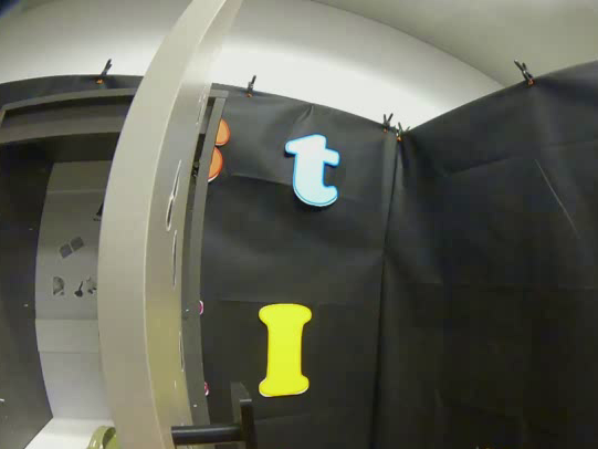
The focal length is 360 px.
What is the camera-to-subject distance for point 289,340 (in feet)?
2.940

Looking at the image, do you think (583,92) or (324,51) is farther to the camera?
(324,51)

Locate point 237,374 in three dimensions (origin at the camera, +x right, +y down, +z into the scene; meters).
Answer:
(-0.174, 0.417, 0.838)

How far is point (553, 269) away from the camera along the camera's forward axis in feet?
1.866

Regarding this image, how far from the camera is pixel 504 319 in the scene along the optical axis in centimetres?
64.6

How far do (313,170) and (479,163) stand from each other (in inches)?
17.48

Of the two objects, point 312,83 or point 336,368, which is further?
point 312,83

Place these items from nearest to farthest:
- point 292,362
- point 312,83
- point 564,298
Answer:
point 564,298 < point 292,362 < point 312,83

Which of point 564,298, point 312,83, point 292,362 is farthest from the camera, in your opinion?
point 312,83

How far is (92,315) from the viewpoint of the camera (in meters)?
0.635

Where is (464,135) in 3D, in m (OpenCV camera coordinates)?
(0.398, -0.281, 0.838)

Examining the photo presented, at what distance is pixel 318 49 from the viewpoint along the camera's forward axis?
51.68 inches

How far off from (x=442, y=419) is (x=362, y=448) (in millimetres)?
299

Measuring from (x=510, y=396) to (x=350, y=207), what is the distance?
27.75 inches

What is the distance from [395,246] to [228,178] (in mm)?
509

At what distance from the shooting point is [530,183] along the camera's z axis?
65.1 cm

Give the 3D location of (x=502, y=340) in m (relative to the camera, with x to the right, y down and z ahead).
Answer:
(0.425, 0.269, 0.638)

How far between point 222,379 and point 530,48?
2.263 meters

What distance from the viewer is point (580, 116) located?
21.96 inches

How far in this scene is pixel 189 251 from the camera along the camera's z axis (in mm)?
457

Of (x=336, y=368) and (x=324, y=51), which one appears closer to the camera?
(x=336, y=368)

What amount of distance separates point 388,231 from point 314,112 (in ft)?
1.565

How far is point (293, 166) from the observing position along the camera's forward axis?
1017 mm
